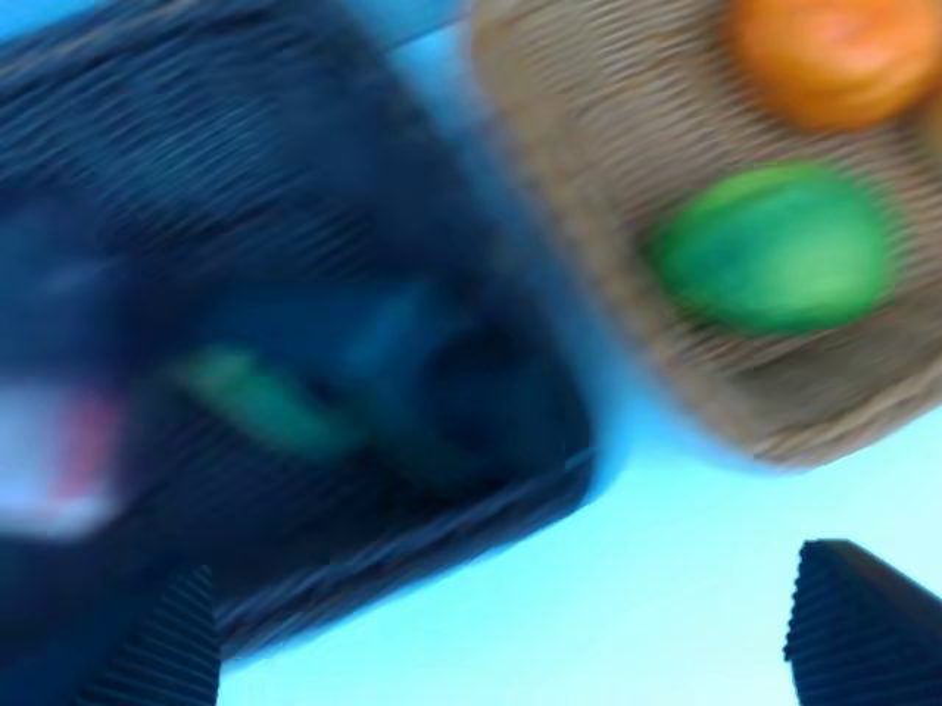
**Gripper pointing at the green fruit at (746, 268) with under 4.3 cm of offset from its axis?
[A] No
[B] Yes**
A

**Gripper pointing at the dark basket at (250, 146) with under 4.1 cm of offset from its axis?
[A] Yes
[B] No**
B

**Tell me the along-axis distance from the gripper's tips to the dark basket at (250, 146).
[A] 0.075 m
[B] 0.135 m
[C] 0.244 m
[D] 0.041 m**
C

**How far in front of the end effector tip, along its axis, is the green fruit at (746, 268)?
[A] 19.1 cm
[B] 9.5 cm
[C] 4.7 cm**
A

